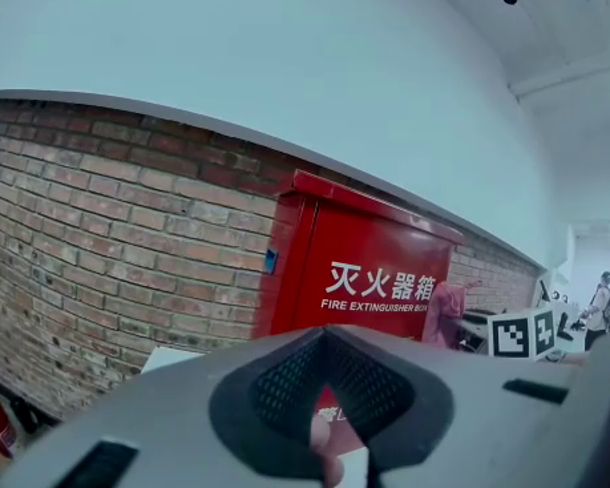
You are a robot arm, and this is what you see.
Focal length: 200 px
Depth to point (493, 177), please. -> About 0.783 m.
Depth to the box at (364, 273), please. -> About 0.282 m.
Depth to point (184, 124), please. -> About 0.521 m.
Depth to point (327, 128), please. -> About 0.502 m.
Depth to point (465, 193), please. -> About 0.712 m.
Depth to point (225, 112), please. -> About 0.425 m.
